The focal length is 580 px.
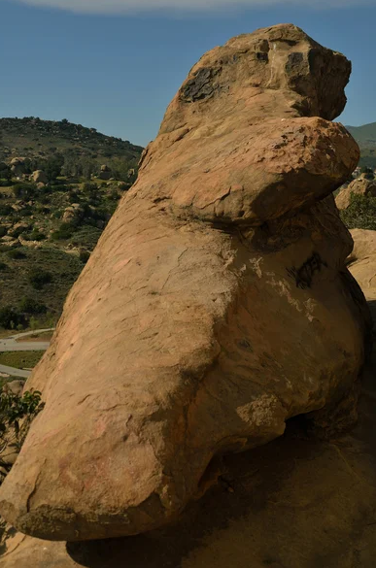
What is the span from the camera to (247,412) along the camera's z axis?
3.85 m

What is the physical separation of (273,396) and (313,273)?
1.85 meters

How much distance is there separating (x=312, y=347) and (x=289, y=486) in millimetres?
1153

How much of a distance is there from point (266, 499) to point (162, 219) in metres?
2.53

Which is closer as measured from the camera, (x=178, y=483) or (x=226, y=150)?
(x=178, y=483)

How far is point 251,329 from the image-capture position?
14.2 ft

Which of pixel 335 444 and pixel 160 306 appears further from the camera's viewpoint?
pixel 335 444

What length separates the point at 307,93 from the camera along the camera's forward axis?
642 centimetres

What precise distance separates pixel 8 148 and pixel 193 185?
7797 centimetres

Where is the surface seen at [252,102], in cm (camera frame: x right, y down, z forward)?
(68, -191, 609)

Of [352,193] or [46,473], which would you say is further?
[352,193]

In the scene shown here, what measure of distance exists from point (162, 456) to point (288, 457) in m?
2.08

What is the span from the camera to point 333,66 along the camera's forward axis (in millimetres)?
6984

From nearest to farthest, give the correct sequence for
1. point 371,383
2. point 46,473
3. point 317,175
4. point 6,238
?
point 46,473 < point 317,175 < point 371,383 < point 6,238

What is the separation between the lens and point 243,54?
21.5ft

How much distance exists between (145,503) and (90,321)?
1.66 meters

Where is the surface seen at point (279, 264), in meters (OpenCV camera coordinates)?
(0.81, -0.17, 5.12)

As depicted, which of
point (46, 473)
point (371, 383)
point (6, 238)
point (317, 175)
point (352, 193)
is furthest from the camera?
point (6, 238)

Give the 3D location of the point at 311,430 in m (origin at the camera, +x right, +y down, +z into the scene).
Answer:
(1.13, 1.35, 5.31)

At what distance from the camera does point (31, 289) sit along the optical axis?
106ft

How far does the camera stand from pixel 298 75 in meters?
6.34

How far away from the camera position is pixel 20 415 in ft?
16.3

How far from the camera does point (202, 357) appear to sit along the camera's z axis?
12.5 feet
